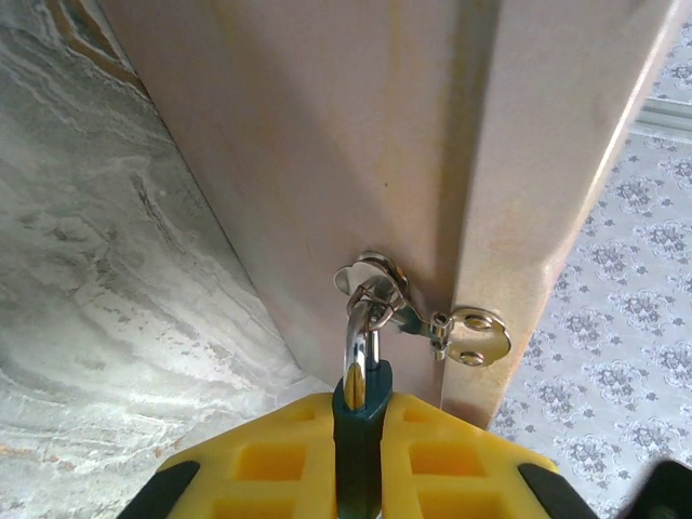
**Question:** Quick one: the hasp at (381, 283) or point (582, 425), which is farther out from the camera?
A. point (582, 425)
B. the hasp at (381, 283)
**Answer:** A.

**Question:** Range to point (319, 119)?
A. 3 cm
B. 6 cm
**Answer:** B.

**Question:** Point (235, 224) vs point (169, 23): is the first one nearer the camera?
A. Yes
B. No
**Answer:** B.

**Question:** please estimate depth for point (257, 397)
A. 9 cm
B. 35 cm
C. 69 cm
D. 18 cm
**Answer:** D.

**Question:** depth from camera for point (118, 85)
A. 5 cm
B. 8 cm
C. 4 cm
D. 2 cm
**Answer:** B.

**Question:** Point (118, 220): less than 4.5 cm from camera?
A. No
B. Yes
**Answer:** A.

